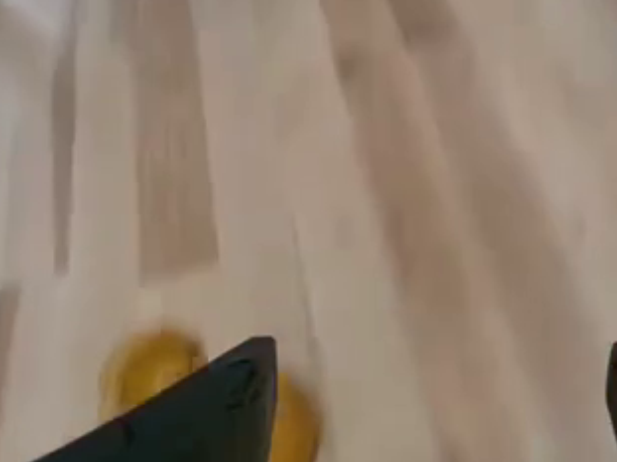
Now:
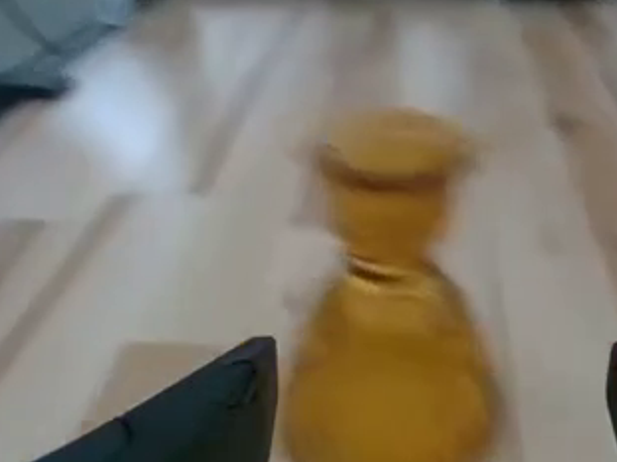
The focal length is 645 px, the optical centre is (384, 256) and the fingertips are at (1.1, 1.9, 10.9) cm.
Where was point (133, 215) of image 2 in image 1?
[21, 310]
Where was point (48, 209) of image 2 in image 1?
out of view
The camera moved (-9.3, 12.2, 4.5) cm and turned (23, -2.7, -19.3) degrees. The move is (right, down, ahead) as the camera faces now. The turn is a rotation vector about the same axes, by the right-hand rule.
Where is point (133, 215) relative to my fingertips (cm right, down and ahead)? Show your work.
Same point in image 1: (21, 310)
Lens distortion: small
Without the rotation = (21, 310) rotated by (-23, 2.7, 19.3) degrees = (-9, 451)
Shift in y = 451 − 215 = 236 px
Pixels from centre = 451 − 256 = 195 px
Depth = (focal length × move down − pixels from centre × move ahead) / shift = (645 × 12.2 − 195 × 4.5) / 236 = (7869 − 877.5) / 236 = 6991.5 / 236 = 29.6 cm
Right of the camera = (x − centre x) × depth / focal length = (133 − 384) × 29.6 / 645 = -11.5 cm
Down from the camera = (y − centre y) × depth / focal length = (215 − 256) × 29.6 / 645 = -1.9 cm
Offset = (right, down, depth) − fingertips = (-11.5, -1.9, 29.6) − (1.1, 1.9, 10.9) = (-12.6, -3.8, 18.7) cm
Between the fingers? no
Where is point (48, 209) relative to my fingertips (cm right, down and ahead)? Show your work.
Same point in image 1: out of view, so can't triangulate
Depth by eye ≈ 30.0 cm
Right of the camera = (x − centre x) × depth / focal length = (48 − 384) × 30.0 / 645 = -15.6 cm
Down from the camera = (y − centre y) × depth / focal length = (209 − 256) × 30.0 / 645 = -2.2 cm
Offset = (right, down, depth) − fingertips = (-15.6, -2.2, 30.0) − (1.1, 1.9, 10.9) = (-16.7, -4.1, 19.1) cm
Between the fingers? no
